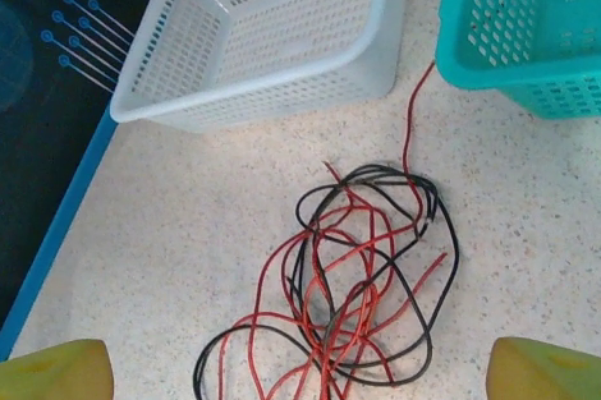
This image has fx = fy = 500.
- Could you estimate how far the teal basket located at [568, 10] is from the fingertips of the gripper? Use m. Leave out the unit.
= 0.41
